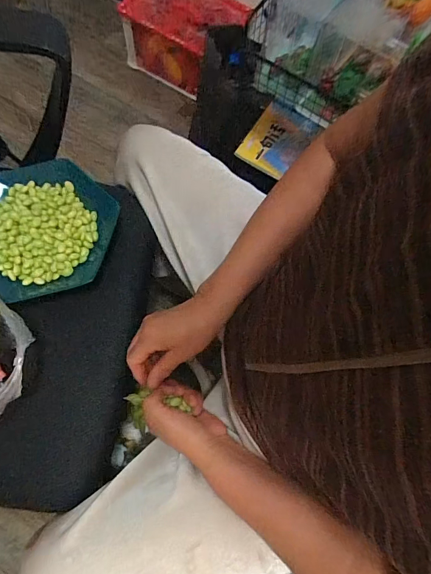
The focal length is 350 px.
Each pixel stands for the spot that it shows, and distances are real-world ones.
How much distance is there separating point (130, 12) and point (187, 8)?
0.563ft

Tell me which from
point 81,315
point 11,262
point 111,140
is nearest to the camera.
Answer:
point 11,262

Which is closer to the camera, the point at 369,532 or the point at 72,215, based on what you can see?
the point at 369,532

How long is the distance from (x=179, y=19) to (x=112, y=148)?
0.40 meters

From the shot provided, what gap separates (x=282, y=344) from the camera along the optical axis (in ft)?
1.02

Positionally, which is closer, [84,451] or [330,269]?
[330,269]

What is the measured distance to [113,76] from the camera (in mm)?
1158

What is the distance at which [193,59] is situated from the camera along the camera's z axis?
1078mm

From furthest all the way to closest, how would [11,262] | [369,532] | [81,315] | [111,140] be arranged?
[111,140] > [81,315] > [11,262] > [369,532]

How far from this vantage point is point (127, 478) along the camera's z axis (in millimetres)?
379

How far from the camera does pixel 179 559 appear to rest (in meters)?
0.31

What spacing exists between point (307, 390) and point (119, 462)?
1.454 ft

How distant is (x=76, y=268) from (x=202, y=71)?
894 mm

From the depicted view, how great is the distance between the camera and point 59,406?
476 millimetres

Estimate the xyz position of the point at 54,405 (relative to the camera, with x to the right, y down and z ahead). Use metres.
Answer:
(-0.236, 0.175, 0.473)

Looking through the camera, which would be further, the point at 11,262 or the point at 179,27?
the point at 179,27

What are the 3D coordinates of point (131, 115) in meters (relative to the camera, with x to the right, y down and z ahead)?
(-0.264, -0.505, 1.135)

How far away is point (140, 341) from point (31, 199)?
0.25m

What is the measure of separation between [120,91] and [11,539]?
4.058 ft

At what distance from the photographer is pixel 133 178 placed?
0.50 meters

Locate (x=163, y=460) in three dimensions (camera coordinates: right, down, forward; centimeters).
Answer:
(-6.7, 22.2, 41.1)

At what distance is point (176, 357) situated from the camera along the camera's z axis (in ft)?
1.32

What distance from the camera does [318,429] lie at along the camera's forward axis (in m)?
0.25
